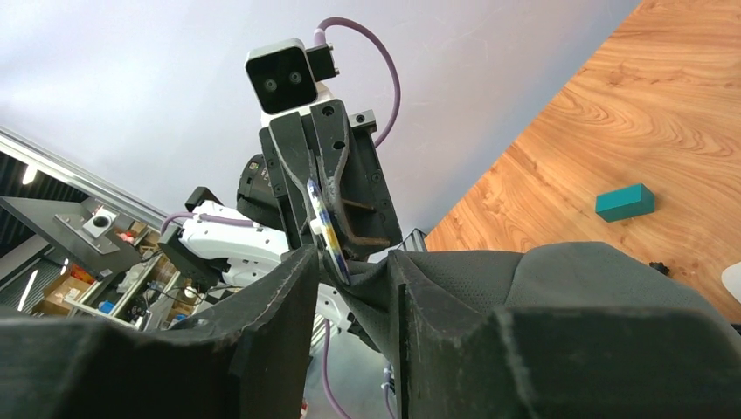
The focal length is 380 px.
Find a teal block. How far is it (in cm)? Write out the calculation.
Location: (626, 202)
Edge pixels: (621, 188), (628, 217)
Span in pixels = √((628 − 621)² + (217 − 188)²) = 30 px
Actual span ≈ 3.3 cm
Distance from the camera = focal length × actual span ÷ span in pixels = 380 × 3.3 ÷ 30 = 41.8 cm
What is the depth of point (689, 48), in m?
0.48
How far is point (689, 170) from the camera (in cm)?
39.3
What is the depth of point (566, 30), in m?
0.67
